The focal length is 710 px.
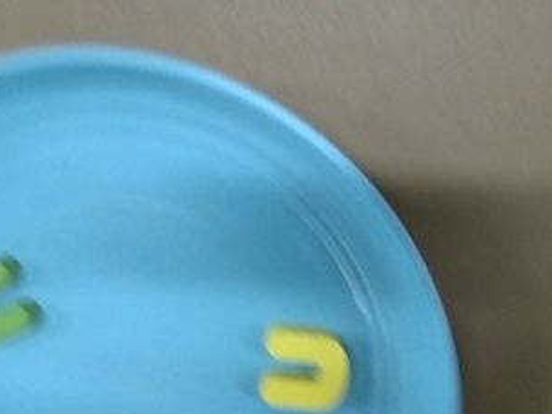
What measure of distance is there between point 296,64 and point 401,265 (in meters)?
0.062

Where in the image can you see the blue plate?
[117, 168]

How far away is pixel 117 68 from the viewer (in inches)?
7.01

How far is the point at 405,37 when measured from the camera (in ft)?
0.636

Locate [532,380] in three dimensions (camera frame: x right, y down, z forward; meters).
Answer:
(0.074, 0.050, 0.205)

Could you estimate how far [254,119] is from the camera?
179mm

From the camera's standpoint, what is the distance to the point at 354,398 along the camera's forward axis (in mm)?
203

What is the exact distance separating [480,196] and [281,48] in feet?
0.221

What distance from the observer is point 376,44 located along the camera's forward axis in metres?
0.195

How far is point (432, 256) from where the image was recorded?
0.202m

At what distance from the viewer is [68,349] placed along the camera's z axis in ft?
0.691

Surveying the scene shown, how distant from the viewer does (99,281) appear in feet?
0.679

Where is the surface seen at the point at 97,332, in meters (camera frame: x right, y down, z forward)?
(-0.054, 0.038, 0.209)

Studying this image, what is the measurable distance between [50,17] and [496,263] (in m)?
0.143

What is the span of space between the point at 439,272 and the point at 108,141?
0.100 meters
